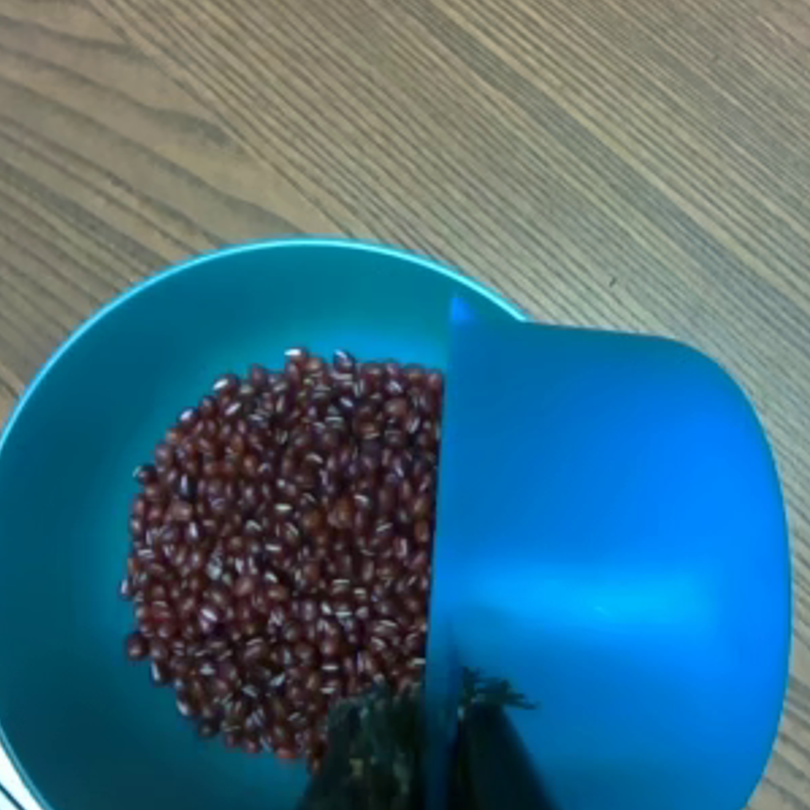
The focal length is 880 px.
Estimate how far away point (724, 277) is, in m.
0.324
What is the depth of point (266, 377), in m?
0.271
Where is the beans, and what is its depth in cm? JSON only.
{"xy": [283, 553], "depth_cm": 26.2}
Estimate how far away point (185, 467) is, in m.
0.267
